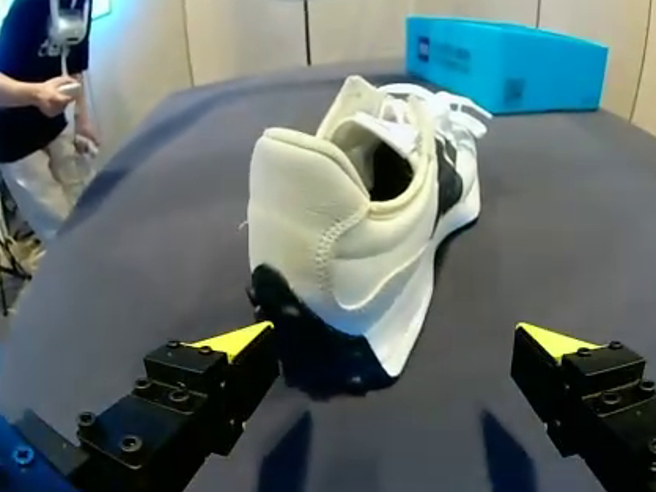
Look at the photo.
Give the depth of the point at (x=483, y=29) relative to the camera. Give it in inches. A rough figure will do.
15 in
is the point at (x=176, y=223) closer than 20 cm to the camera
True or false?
false
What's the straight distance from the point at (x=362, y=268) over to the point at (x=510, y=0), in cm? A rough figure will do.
212 cm
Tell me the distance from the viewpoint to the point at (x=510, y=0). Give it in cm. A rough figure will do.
132 cm
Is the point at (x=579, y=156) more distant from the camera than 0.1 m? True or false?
true
